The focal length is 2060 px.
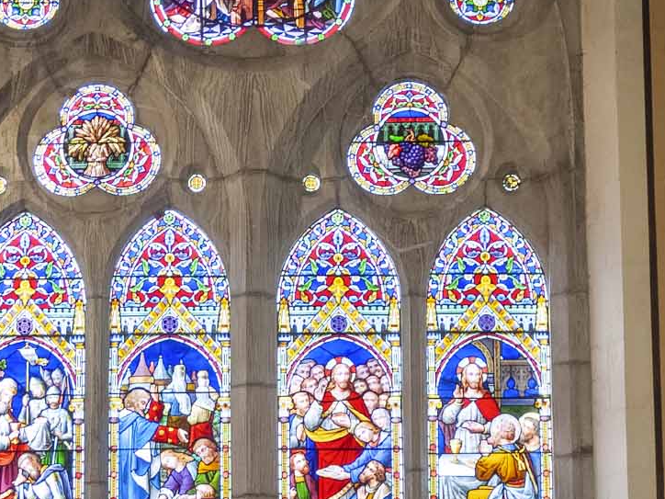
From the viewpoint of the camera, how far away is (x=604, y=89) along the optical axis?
10.7 m

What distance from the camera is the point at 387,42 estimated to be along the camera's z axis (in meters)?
11.4

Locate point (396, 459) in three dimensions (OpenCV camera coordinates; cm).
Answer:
(33, 109, 1088)

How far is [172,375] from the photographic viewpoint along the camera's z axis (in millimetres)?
10905

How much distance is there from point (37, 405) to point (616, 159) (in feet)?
10.6

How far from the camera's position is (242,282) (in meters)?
10.9

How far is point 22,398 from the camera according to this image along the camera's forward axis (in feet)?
35.4

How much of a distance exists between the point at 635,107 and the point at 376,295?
5.62 ft

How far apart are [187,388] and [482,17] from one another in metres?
2.60

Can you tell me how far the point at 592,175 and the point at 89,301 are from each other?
2.71m

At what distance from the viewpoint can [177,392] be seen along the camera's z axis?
10885mm

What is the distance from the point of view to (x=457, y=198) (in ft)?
36.7

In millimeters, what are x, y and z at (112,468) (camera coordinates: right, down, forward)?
(-1149, 1147, 10775)

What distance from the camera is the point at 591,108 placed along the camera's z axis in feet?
35.9

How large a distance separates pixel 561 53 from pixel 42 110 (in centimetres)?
282

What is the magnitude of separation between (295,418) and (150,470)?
31.9 inches

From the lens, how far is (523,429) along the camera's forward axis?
10930 mm

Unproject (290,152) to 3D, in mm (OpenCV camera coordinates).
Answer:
(-226, -526, 11189)
